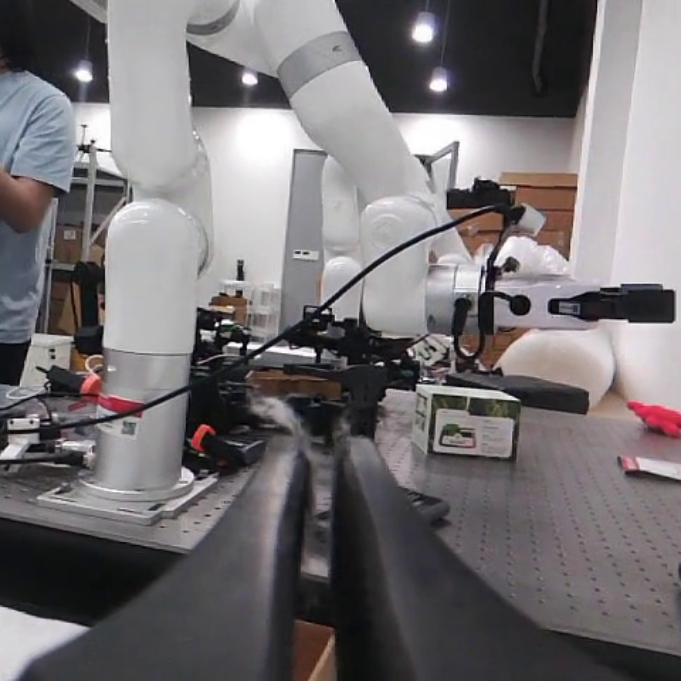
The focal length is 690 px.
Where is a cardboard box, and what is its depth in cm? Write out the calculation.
Pixel: (461, 422)
Endpoints: (415, 418), (518, 426)
Apparent span = sqrt((518 - 415)^2 + (426 - 418)^2) = 103 px
True span ≈ 16.3 cm
Depth = focal length * true span / apparent span = 690 * 16.3 / 103 = 109.2 cm
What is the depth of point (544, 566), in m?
0.665
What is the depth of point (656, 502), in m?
0.932
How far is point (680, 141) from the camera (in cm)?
186.3
